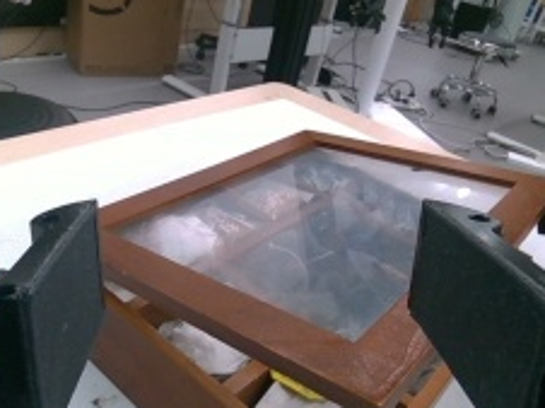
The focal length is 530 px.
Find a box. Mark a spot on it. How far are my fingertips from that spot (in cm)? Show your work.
Where the fingertips would meet: at (257, 266), depth ≈ 11.4 cm
Box: at (124, 6), depth ≈ 257.8 cm
Ahead = object depth − fingertip depth = 257.8 − 11.4 = 246.4 cm
Right of the fingertips ≈ -44.6 cm
Down from the fingertips ≈ -112.1 cm
Straight-line distance = √(ahead² + right² + down²) = √(246.4² + (-44.6)² + (-112.1)²) = 274.4 cm
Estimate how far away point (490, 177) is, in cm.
35.6
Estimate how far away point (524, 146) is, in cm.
285.5
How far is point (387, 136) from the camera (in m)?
0.671
